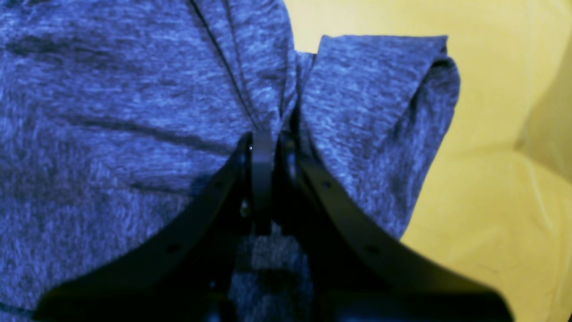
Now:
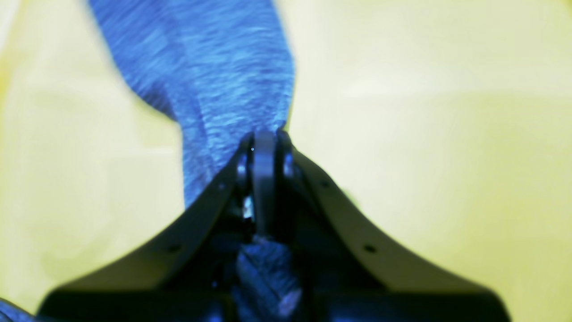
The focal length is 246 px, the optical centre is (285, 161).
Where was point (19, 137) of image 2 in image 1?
out of view
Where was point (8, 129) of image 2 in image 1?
out of view
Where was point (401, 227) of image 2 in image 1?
out of view
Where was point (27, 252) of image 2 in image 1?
out of view
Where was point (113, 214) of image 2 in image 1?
out of view
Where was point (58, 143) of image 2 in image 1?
out of view
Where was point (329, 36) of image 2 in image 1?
out of view
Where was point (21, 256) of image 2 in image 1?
out of view
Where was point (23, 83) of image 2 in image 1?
out of view
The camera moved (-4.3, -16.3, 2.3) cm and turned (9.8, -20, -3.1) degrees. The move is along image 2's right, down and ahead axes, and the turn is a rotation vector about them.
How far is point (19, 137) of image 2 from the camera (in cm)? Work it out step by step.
Match in image 1: out of view, so can't triangulate
Estimated depth: about 14.2 cm
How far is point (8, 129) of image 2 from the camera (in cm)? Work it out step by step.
Match in image 1: out of view, so can't triangulate
Estimated depth: about 14.4 cm
